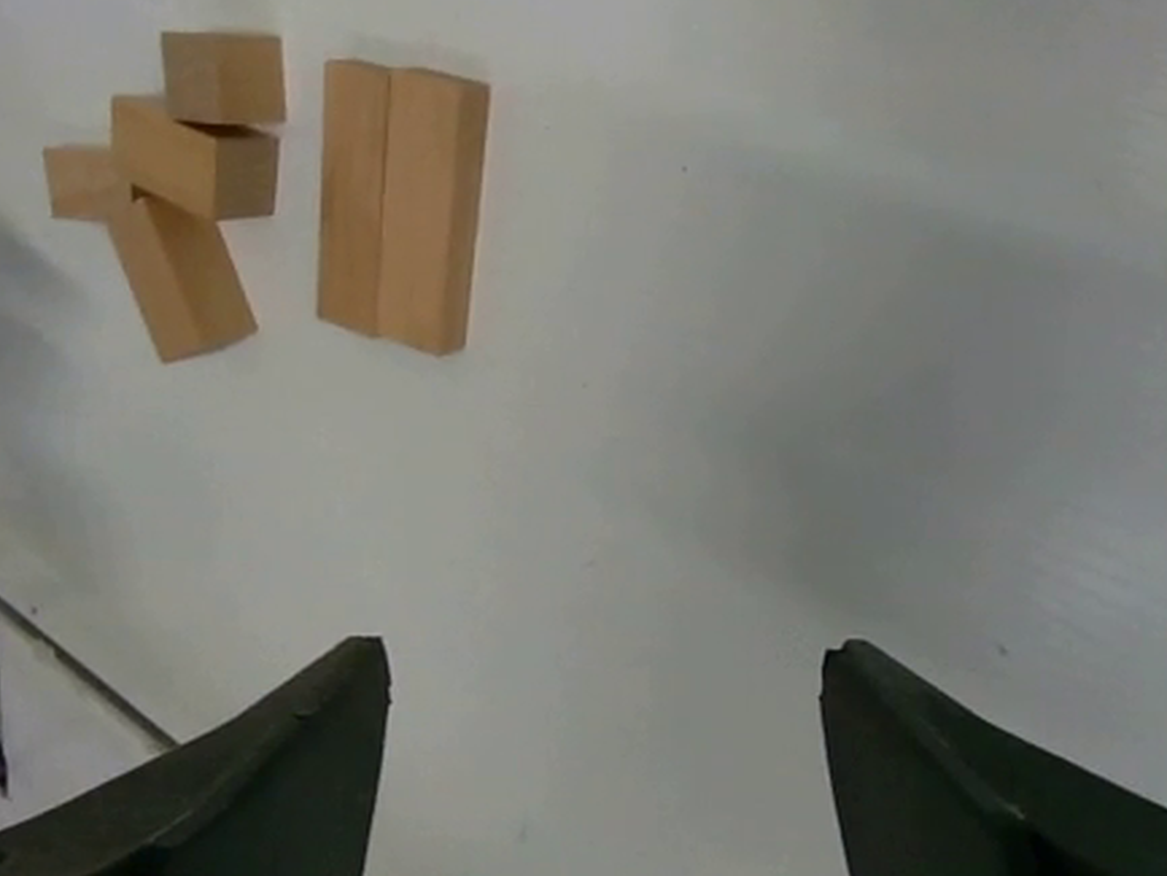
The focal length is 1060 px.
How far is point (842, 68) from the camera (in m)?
0.232
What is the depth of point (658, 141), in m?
0.261
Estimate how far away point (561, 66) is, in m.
0.269
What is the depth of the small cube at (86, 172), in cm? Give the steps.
True size ≈ 2.5 cm
Edge pixels: (86, 146), (86, 219)
Apparent size = 219 − 146 = 73 px
Distance from the camera = focal length × true size ÷ apparent size = 1060 × 2.5 ÷ 73 = 36.3 cm
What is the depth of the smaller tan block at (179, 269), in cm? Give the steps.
True size ≈ 5.1 cm
Edge pixels: (151, 198), (210, 349)
Apparent size = √((210 − 151)² + (349 − 198)²) = 162 px
Distance from the camera = focal length × true size ÷ apparent size = 1060 × 5.1 ÷ 162 = 33.4 cm
